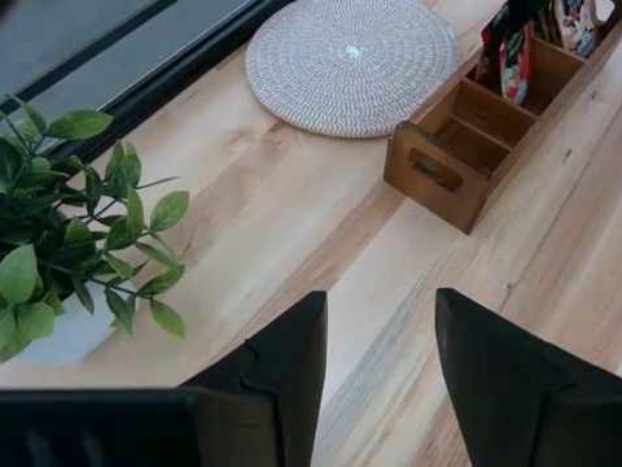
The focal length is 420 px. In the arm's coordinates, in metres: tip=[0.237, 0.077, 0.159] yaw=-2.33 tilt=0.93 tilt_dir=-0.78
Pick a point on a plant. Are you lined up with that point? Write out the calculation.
Plant: pixel (16, 252)
Where the gripper would land if lowered vertically: (355, 421)
Offset right in the image ≈ -0.136 m
Offset up in the image ≈ 0.039 m
Image right, in the arm's axes = (cos(yaw), sin(yaw)) = (cos(-2.33), sin(-2.33)) = (-0.688, -0.725)
Image up, in the arm's axes = (-sin(yaw), cos(yaw)) = (0.725, -0.688)
Move = offset right × image right + offset up × image up = -0.136 × (-0.688, -0.725) + 0.039 × (0.725, -0.688) = (0.122, 0.072) m
Target = tip + move = (0.237, 0.077) + (0.122, 0.072) = (0.359, 0.149) m
Length of the move = √(0.122² + 0.072²) = 0.142 m
Lined up (within 0.02 m)? 0.142 ≥ 0.02, so no
